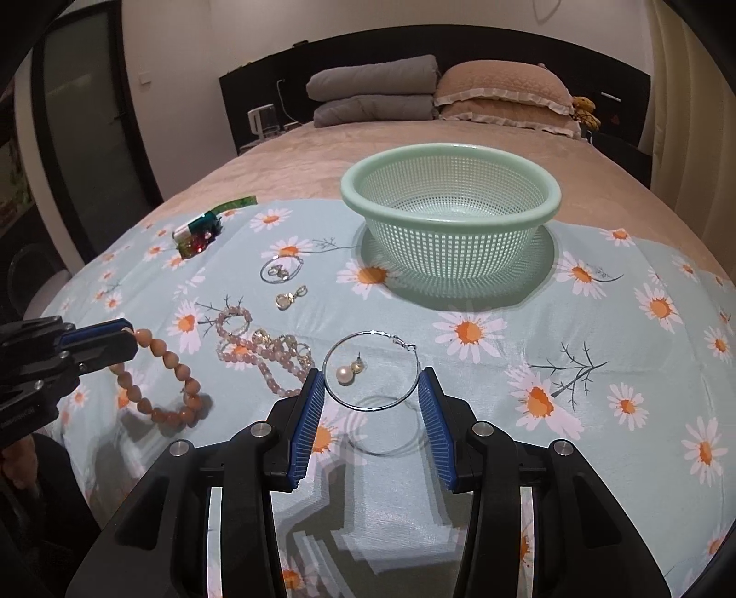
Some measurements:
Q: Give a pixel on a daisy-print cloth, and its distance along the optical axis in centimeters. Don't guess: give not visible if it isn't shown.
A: [598, 414], 13 centimeters
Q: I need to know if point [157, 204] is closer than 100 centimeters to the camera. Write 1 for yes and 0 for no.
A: 0
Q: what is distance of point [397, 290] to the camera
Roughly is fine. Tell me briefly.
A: I'd say 24 centimeters.
